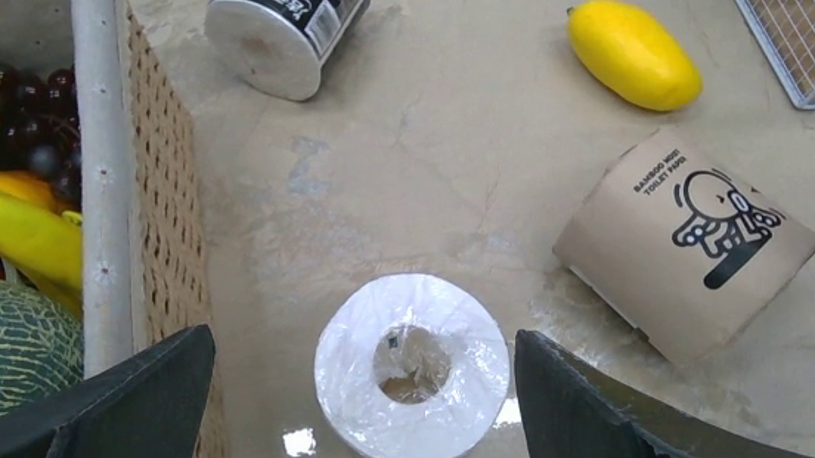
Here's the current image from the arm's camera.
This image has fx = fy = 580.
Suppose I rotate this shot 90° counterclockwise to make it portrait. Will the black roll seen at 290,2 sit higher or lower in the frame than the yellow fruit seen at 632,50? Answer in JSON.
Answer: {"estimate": "lower"}
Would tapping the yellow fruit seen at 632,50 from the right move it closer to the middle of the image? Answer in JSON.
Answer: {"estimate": "yes"}
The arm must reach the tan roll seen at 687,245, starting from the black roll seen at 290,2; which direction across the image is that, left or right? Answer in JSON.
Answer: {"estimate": "right"}
